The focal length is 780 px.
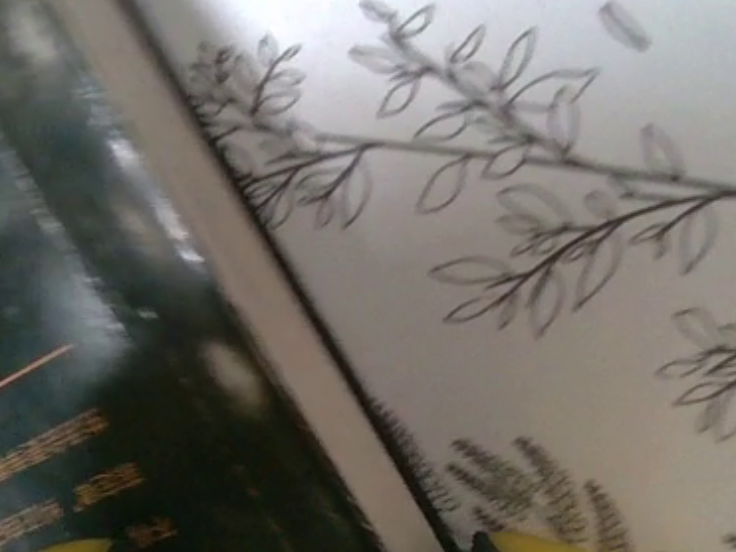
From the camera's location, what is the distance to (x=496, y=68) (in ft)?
0.269

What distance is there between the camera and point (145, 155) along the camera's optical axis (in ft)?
0.248

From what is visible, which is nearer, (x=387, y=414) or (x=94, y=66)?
(x=94, y=66)

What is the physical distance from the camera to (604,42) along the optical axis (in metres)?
0.080

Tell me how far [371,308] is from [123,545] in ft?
0.136

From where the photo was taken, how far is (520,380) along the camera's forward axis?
0.091 metres

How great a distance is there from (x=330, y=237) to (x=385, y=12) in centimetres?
2.5

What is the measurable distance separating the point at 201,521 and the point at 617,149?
0.197 ft

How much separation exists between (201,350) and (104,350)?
11mm

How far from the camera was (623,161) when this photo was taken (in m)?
0.083

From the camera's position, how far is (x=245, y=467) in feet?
0.271

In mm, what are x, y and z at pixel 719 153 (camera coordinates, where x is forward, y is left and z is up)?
(81, -35, 12)

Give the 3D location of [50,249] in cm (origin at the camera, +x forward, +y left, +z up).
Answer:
(7.9, 3.4, 0.3)

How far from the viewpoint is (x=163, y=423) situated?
83 millimetres

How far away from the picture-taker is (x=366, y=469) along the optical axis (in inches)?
3.44

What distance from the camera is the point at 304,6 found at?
83 mm

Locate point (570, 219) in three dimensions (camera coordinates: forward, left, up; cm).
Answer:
(8.5, -2.1, 0.6)
